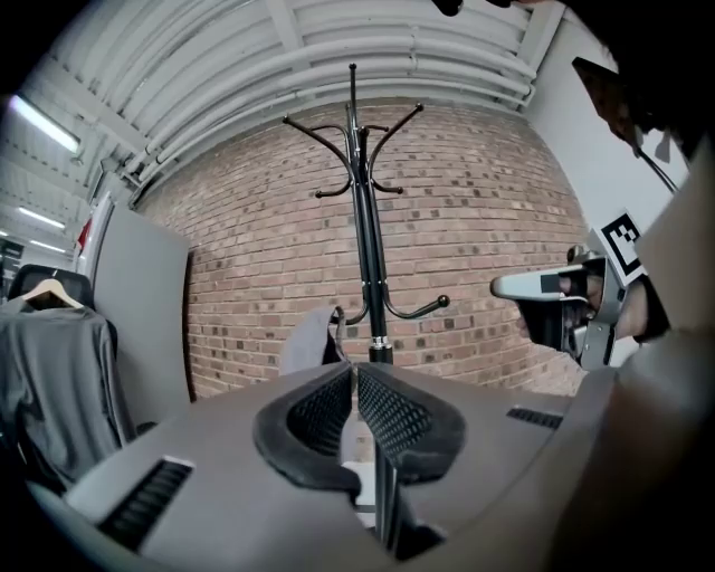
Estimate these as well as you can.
<question>Tell me the distance from the camera to the point at pixel x=305, y=341. Answer in a sentence.</question>
<answer>The z-distance from the camera to the point at pixel x=305, y=341 is 24.1cm.</answer>
<question>Quick one: depth of point x=425, y=402? Tell me briefly.</question>
<answer>Point x=425, y=402 is at a depth of 5.9cm.</answer>
<question>point x=381, y=306 vs point x=406, y=132, which is further away
Answer in a sentence.</question>
<answer>Of point x=381, y=306 and point x=406, y=132, the one with the larger depth is point x=406, y=132.</answer>
<question>camera to point x=279, y=234 distance pls
Tell me briefly.</question>
<answer>Point x=279, y=234 sits 72.9cm from the camera.</answer>
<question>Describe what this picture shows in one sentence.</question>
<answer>A wide-angle gripper camera view shows a black coat rack in front of a wall, with a grey top on a wooden hanger over a chair to the left and another hand-held gripper device on the right.</answer>
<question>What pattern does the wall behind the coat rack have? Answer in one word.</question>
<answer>Brick</answer>
